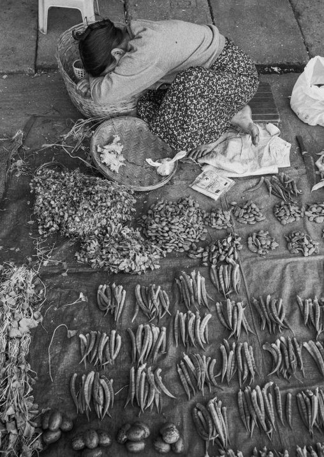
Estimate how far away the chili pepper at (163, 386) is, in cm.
300.2
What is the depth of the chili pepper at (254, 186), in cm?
428.5
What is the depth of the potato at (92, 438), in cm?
269.5
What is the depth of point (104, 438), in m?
2.740
